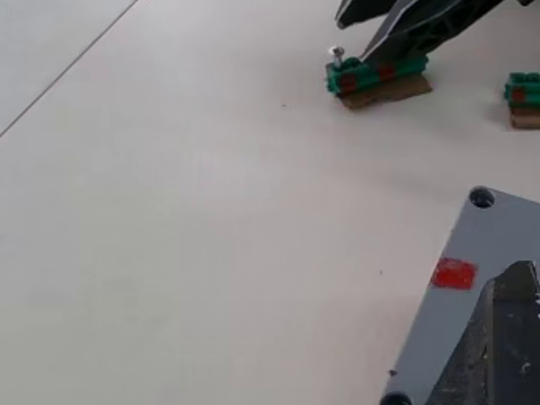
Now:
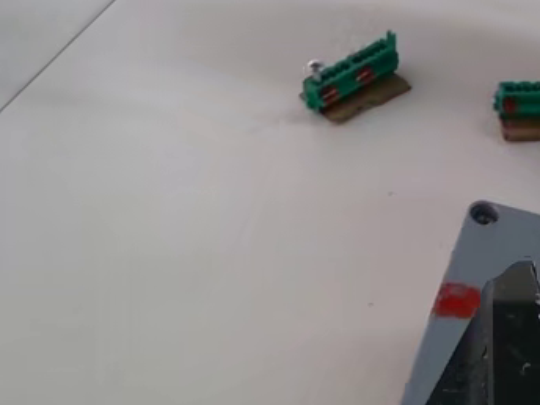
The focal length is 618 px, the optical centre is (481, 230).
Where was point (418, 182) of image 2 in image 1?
[427, 165]
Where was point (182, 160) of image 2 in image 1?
[214, 139]
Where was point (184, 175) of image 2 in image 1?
[215, 152]
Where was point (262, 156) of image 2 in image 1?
[286, 137]
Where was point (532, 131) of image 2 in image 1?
[539, 119]
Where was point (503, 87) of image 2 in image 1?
[513, 77]
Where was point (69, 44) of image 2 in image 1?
[114, 29]
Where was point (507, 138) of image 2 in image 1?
[514, 125]
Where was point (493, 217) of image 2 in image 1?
[490, 201]
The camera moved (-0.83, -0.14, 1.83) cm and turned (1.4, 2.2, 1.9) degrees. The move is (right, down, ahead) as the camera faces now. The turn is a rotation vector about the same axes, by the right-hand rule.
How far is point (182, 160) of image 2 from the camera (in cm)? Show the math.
In image 1: (214, 139)
Lens distortion: small
Without the rotation = (214, 139) rotated by (-1.4, -2.2, -1.9) degrees = (184, 162)
Shift in x = 184 - 182 = 2 px, too small to triangulate
Estimated depth ≈ 22.6 cm
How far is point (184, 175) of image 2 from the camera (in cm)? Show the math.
In image 1: (215, 152)
Lens distortion: small
Without the rotation = (215, 152) rotated by (-1.4, -2.2, -1.9) degrees = (185, 175)
Shift in x = 185 - 184 = 1 px, too small to triangulate
Estimated depth ≈ 22.2 cm
